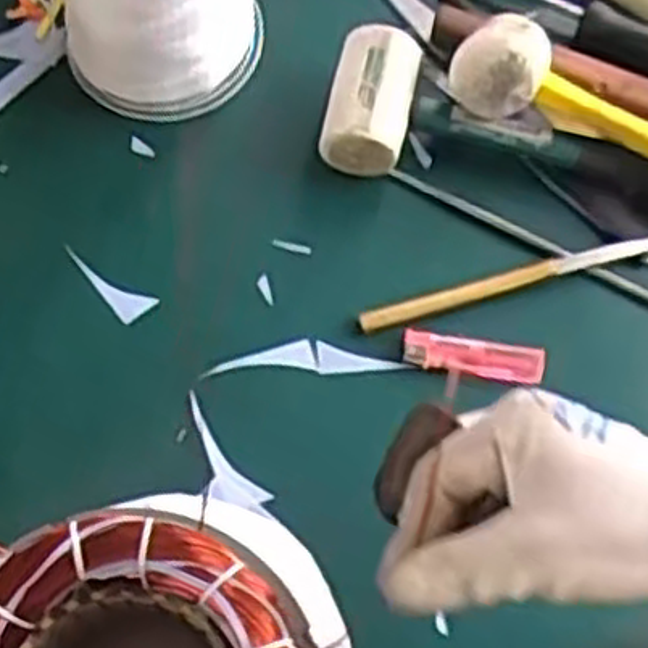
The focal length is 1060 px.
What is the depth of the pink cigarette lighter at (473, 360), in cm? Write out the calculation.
Edge pixels: (401, 347), (545, 370)
True size ≈ 8.2 cm
Apparent size = √((545 - 401)² + (370 - 347)²) = 146 px
Depth = focal length × true size / apparent size = 1060 × 8.2 / 146 = 59.5 cm
